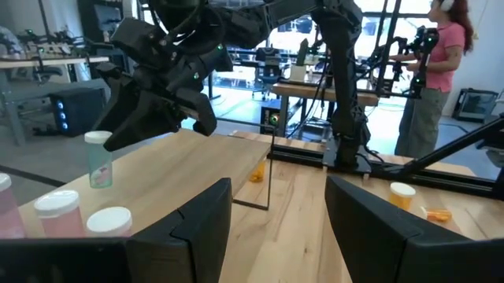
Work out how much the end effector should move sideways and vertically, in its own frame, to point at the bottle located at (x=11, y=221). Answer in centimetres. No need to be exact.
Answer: left 21 centimetres, then down 8 centimetres
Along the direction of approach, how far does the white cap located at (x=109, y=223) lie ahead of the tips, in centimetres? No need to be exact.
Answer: 4 centimetres
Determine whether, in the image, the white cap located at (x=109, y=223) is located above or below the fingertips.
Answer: below
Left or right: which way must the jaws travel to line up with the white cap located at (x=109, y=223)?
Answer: left
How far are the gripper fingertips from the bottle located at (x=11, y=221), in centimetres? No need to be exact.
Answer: 24 centimetres
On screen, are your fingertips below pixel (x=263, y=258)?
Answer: no
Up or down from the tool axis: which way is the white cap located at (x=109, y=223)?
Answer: down
